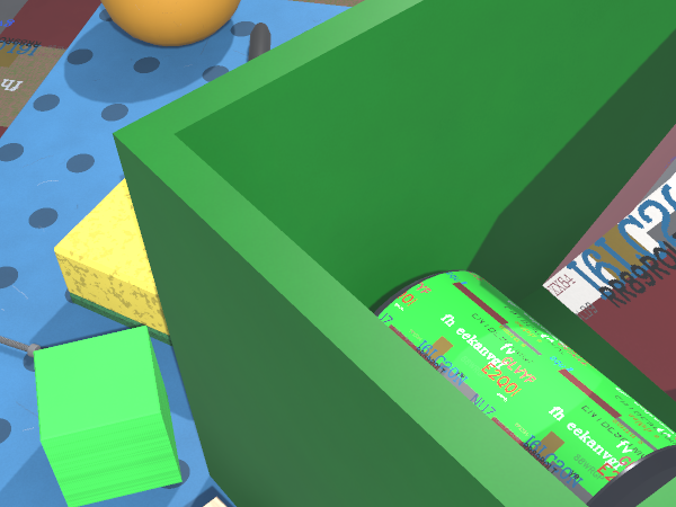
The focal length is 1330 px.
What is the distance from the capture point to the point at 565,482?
0.399m

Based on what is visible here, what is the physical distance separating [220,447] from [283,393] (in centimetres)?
10.2

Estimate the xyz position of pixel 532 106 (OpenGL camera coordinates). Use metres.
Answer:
(0.070, 0.053, -0.481)

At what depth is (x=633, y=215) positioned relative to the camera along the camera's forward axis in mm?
318

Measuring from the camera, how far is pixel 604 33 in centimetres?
48.4

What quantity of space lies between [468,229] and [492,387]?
9.0 cm

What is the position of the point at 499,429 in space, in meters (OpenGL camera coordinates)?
(0.036, -0.039, -0.297)

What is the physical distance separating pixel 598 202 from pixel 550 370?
0.135m

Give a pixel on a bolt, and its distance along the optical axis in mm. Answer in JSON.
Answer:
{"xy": [12, 344], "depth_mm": 558}

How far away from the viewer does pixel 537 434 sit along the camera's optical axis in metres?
0.411

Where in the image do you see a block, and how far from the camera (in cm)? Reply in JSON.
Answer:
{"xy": [105, 417], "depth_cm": 47.3}

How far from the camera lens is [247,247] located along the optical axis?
13.62 inches

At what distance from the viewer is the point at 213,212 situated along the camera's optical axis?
0.357m

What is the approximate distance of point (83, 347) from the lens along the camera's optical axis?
1.634 feet

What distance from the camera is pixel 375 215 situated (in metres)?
0.460
